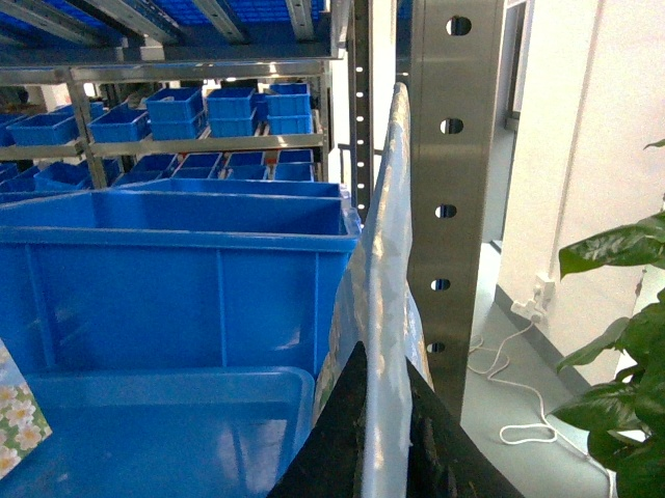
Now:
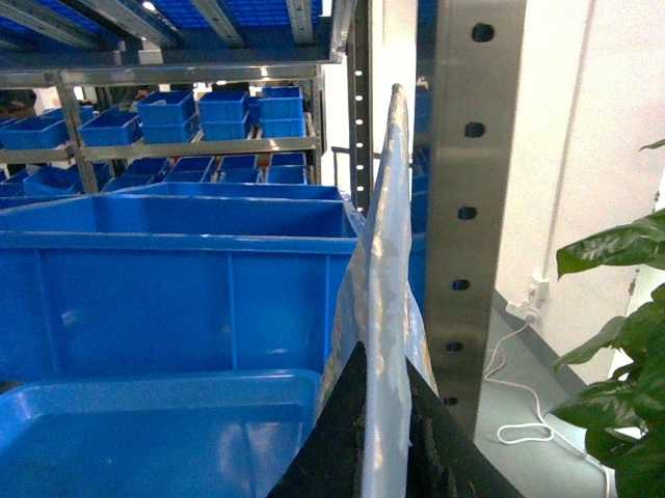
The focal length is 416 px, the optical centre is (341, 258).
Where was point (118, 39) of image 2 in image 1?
[121, 36]
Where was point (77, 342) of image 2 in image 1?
[68, 337]
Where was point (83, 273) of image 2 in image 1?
[74, 268]
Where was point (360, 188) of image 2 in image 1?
[360, 185]
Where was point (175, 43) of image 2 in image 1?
[176, 39]
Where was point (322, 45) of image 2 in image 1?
[323, 40]
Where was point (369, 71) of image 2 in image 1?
[369, 67]
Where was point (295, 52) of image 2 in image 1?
[296, 48]
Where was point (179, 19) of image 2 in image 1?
[180, 15]
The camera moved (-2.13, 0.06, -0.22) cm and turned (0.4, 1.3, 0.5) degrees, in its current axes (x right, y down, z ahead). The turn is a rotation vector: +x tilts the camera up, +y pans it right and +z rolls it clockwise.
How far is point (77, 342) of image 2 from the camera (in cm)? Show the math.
In image 1: (68, 337)
Lens distortion: small
Corrected for the turn = (68, 337) rotated by (-0.4, -1.3, -0.5) degrees = (55, 344)
Disparity in x = 55 − 77 = -22 px
Pixels from centre = 55 − 341 = -286 px
Depth = (focal length × move right − pixels from centre × move ahead) ÷ disparity = (416 × (-2.13) − (-286) × (-0.22)) ÷ (-22) = (-886.08 − 62.92) ÷ (-22) = -949 ÷ (-22) = 43.1 cm
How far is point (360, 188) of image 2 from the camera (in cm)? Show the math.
In image 1: (360, 185)
Lens distortion: small
Corrected for the turn = (360, 185) rotated by (-0.4, -1.3, -0.5) degrees = (350, 188)
Disparity in x = 350 − 360 = -10 px
Pixels from centre = 350 − 341 = 9 px
Depth = (focal length × move right − pixels from centre × move ahead) ÷ disparity = (416 × (-2.13) − 9 × (-0.22)) ÷ (-10) = (-886.08 − (-1.98)) ÷ (-10) = -884.1 ÷ (-10) = 88.4 cm
